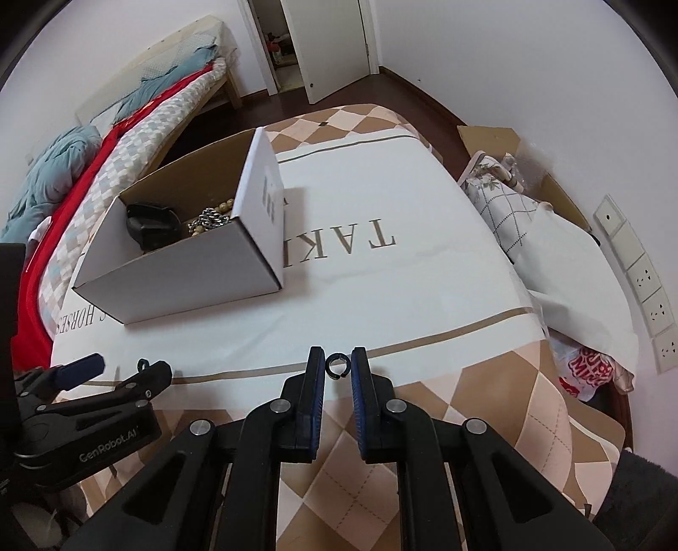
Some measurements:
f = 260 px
The point at (418, 220) is more remote from the camera than the box @ (182, 259) by 0.058m.
In this image, the depth of the point at (293, 478) is roughly 0.119m.
The distance between the lens and the point at (315, 419) is 0.071m.
The range from the camera to the point at (256, 402) is 0.145m.
The real-world distance between the box @ (182, 259) and the point at (250, 282) is approximately 0.048m.
The point at (250, 282) is at a depth of 0.166m.
